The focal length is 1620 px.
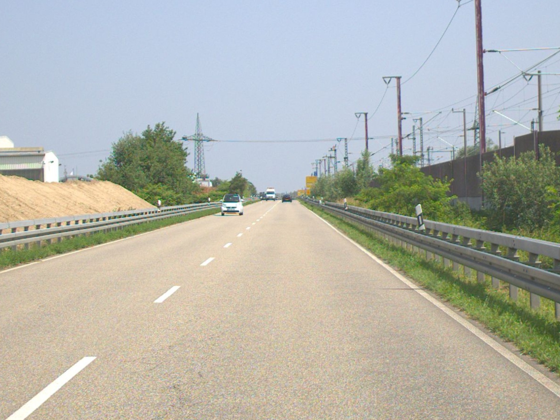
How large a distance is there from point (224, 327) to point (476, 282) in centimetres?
841

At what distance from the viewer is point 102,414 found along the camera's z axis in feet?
37.0

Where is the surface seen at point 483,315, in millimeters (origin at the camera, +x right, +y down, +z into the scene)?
(2489, 1279, 19777)

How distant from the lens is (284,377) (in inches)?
529

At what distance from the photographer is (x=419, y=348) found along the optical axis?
1598 cm

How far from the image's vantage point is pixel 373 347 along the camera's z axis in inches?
629

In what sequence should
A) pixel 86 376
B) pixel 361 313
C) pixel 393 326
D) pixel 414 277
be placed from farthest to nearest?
pixel 414 277, pixel 361 313, pixel 393 326, pixel 86 376

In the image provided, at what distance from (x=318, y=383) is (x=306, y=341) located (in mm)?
3652

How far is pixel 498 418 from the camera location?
10985 mm

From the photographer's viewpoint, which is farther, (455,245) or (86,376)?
(455,245)

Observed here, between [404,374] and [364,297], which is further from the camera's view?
[364,297]

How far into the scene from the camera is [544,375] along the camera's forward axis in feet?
44.5

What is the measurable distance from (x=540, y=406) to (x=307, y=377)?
2415 mm

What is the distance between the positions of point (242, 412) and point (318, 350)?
4535 millimetres

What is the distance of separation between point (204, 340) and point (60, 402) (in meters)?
5.02

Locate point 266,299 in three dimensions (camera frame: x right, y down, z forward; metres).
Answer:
(-0.19, 1.26, 23.00)

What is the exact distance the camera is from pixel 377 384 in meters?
13.0

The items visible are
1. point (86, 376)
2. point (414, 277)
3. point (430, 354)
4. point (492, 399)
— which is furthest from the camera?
point (414, 277)

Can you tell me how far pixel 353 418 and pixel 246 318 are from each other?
867cm

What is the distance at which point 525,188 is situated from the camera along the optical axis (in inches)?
1569

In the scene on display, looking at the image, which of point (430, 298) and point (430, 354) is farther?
point (430, 298)

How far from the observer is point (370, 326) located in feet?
60.4

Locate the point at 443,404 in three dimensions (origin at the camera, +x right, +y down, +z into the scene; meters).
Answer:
(1.19, 1.40, 11.75)
